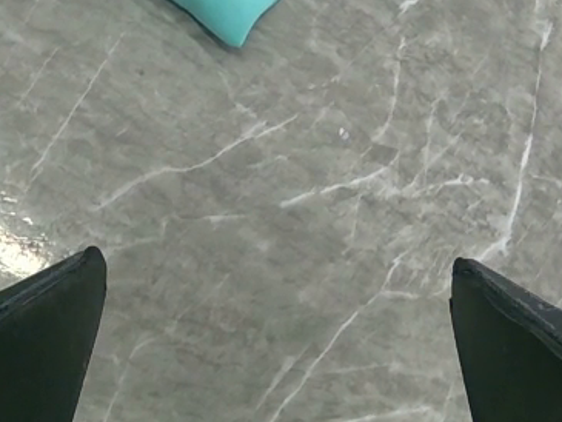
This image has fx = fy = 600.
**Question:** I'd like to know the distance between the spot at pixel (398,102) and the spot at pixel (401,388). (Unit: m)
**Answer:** 0.184 metres

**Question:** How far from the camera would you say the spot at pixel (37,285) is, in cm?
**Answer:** 12.1 centimetres

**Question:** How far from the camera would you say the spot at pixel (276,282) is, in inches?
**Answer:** 13.3 inches

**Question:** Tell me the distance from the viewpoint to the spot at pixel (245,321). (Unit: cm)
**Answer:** 32.5 centimetres

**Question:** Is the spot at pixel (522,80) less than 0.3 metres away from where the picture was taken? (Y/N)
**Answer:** N

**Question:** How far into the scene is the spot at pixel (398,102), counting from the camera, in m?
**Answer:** 0.401 metres

